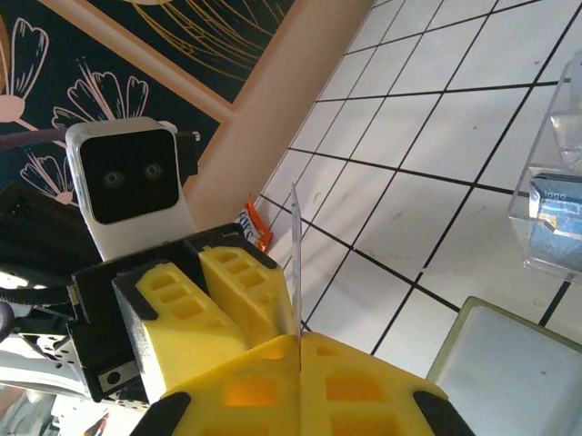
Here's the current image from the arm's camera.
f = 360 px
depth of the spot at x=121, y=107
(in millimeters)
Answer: It's 612 millimeters away.
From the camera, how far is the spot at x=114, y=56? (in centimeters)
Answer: Close to 59 centimeters.
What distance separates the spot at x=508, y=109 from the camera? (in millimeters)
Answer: The depth is 313 millimeters.
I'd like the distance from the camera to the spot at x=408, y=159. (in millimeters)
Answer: Roughly 387 millimeters from the viewpoint.
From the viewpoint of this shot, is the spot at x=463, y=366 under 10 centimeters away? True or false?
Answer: false
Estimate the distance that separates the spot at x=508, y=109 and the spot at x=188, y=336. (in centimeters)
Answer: It comes to 33 centimeters.
